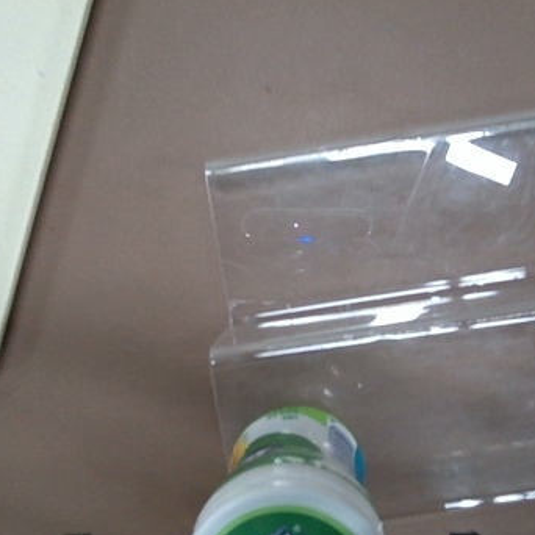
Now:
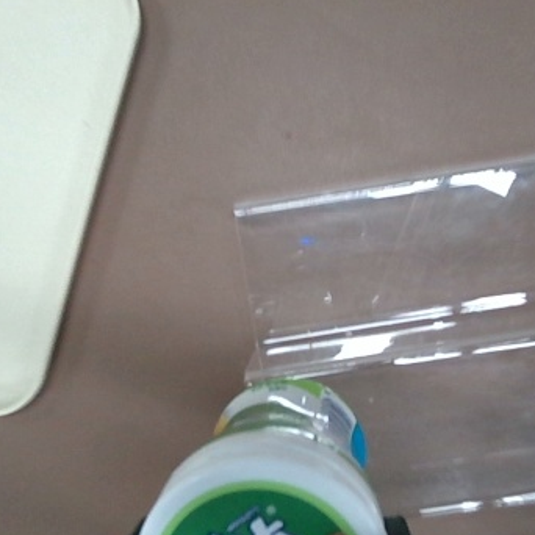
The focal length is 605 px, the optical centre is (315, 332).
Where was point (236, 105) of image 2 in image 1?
[209, 53]
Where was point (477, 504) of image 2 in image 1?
[478, 502]
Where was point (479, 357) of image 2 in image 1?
[480, 332]
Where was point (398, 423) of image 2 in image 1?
[389, 410]
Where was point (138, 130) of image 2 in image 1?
[99, 81]
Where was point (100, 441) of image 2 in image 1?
[59, 429]
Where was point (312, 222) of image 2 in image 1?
[293, 185]
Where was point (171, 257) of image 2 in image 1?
[136, 224]
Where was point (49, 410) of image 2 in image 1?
[2, 394]
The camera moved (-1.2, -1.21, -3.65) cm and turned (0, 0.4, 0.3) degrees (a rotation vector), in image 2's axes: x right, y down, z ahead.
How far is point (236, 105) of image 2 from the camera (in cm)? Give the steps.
In image 1: (209, 53)
Lens distortion: small
Corrected for the turn = (209, 53) rotated by (0, -0.4, -0.3) degrees = (203, 53)
Parallax in y = 53 - 105 = -52 px
Pixels from centre = 53 - 332 = -279 px
Depth = (focal length * move down - pixels from centre * move ahead) / parallax = (605 * (-1.21) - (-279) * (-3.65)) / (-52) = (-732.05 - 1018.35) / (-52) = -1750.4 / (-52) = 33.7 cm
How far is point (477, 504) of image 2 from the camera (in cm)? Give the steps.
In image 1: (478, 502)
Lens distortion: small
Corrected for the turn = (478, 502) rotated by (0, -0.4, -0.3) degrees = (474, 501)
Parallax in x = 474 - 477 = -3 px, too small to triangulate
Estimated depth ≈ 36.2 cm
